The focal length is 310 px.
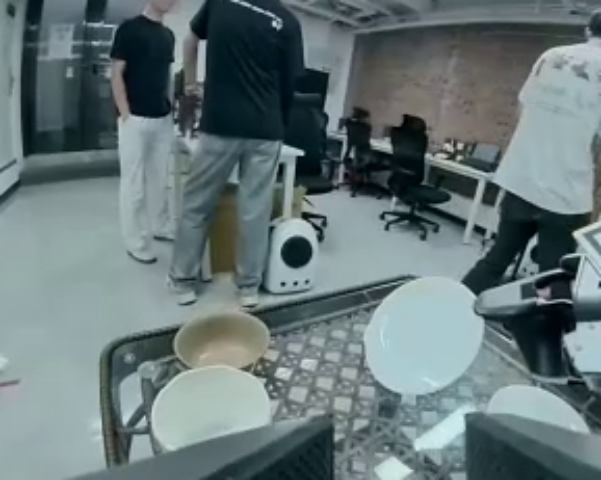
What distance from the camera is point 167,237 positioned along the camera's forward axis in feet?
7.954

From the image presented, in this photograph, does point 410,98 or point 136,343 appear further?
point 410,98

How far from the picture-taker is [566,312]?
0.709 ft

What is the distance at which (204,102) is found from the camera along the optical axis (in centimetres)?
136.5

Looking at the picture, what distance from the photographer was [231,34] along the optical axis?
121.4 centimetres

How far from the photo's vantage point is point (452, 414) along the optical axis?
34.7cm

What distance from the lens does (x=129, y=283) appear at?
1874mm

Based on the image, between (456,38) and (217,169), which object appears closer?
(217,169)

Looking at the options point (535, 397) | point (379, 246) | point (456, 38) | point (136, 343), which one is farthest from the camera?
point (456, 38)

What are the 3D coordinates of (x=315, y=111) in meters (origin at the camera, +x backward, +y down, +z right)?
(-2.793, -1.165, 0.093)

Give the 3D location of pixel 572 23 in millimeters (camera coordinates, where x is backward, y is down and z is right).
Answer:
(-2034, -2305, 2511)

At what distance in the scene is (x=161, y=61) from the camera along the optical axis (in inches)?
69.28

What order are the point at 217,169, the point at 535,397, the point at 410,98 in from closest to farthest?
the point at 535,397
the point at 217,169
the point at 410,98

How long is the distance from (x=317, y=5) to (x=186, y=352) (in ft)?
17.807

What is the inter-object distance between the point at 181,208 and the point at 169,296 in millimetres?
515

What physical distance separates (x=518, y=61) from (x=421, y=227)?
2.236 meters

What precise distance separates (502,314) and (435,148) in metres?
4.139

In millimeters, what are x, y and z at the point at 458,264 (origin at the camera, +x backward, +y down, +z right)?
(-2441, 208, 1336)

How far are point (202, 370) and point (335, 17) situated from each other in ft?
18.215

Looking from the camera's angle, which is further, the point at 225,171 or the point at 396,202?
the point at 396,202

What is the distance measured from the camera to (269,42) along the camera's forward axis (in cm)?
125.9

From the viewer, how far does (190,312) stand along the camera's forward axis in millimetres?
1645

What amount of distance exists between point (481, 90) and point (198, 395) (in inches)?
161.32
